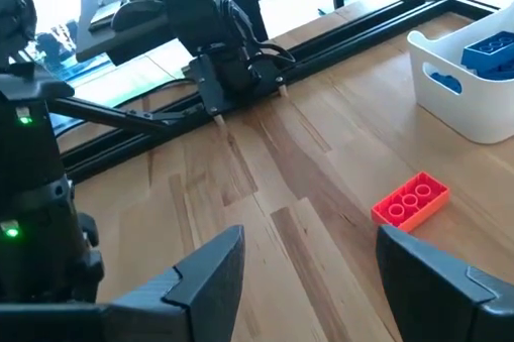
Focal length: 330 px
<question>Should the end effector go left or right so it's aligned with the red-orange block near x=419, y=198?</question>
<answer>right</answer>
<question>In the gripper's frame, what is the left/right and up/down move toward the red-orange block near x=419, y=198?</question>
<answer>Move 11 centimetres to the right and 6 centimetres down.</answer>
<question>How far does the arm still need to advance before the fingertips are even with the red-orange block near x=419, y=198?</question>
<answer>The red-orange block near x=419, y=198: 17 centimetres.</answer>
